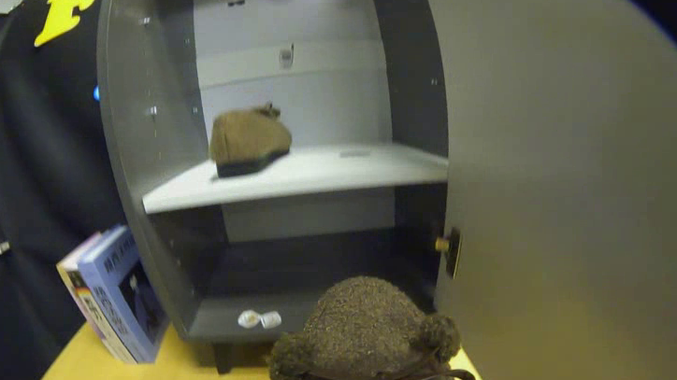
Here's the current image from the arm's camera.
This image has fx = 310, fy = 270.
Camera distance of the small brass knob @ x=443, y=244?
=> Approximately 35.0cm
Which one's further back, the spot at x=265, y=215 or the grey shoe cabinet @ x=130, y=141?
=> The spot at x=265, y=215
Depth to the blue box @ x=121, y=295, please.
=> Approximately 36.5cm
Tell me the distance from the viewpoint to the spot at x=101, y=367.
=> Approximately 34.7cm
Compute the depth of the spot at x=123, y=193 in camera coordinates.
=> Approximately 26.3cm
